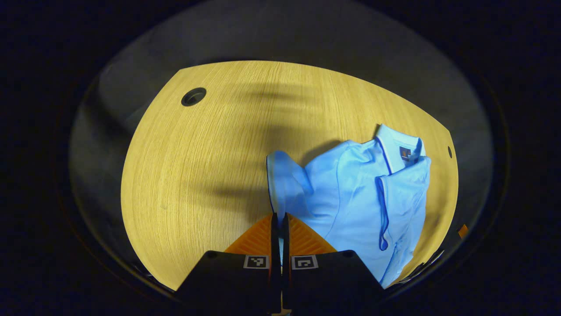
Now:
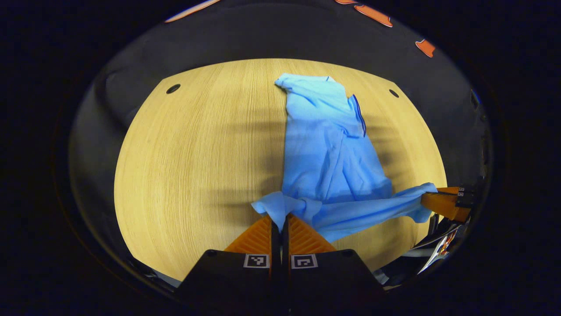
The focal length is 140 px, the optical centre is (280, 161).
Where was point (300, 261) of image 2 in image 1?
on the gripper
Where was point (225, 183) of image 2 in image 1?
hidden
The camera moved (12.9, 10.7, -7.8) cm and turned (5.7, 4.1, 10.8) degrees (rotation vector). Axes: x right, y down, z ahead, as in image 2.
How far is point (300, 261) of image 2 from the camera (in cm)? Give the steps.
In image 1: it moves with the camera, so can't triangulate
Depth ≈ 6.2 cm
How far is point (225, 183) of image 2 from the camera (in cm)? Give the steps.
In image 1: hidden, so can't triangulate
Depth ≈ 22.1 cm
